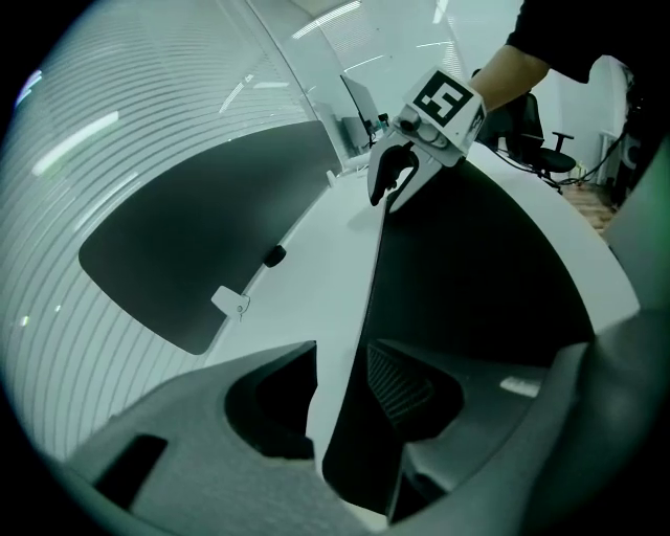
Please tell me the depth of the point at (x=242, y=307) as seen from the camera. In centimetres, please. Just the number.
24.4
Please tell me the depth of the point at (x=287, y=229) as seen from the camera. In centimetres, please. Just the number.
36.9
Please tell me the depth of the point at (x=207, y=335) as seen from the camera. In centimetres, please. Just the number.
19.5
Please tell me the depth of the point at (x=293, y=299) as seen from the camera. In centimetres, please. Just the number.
22.0
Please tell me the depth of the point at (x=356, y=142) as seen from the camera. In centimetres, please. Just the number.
86.2
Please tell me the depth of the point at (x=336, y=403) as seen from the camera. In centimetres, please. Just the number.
10.8
